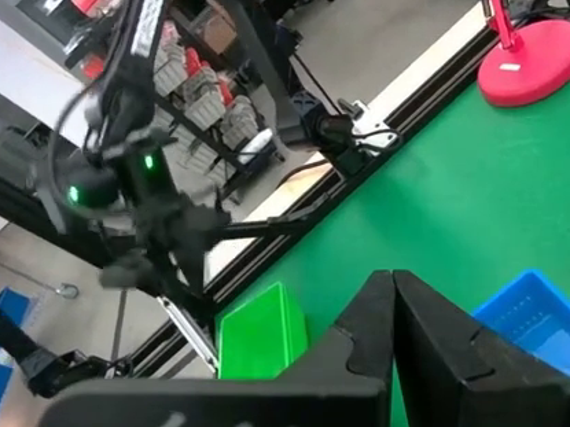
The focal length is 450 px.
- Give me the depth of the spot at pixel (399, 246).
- 57.1 centimetres.
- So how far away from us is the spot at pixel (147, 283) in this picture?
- 51.3 centimetres.
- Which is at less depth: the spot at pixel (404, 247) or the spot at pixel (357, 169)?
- The spot at pixel (404, 247).
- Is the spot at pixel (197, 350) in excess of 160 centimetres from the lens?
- No.
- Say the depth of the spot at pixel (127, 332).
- 283.8 centimetres.
